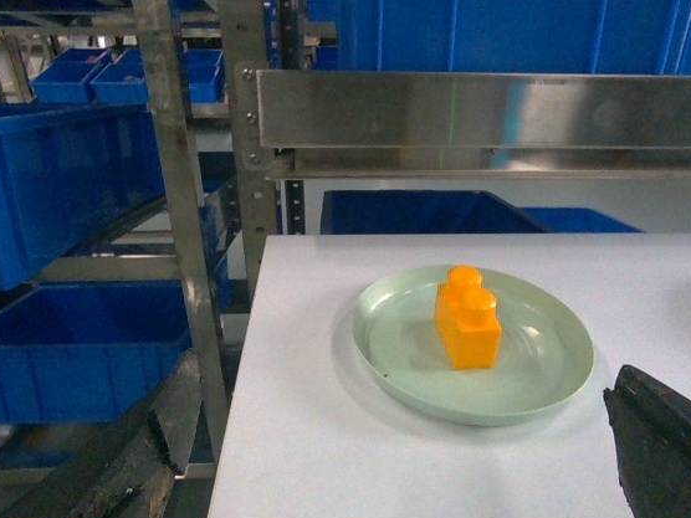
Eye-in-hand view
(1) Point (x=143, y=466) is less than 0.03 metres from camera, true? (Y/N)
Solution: N
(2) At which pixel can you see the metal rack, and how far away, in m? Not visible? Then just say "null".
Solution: (x=184, y=219), 0.635 metres
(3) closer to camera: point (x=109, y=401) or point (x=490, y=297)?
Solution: point (x=490, y=297)
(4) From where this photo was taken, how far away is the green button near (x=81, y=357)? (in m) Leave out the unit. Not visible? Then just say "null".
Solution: null
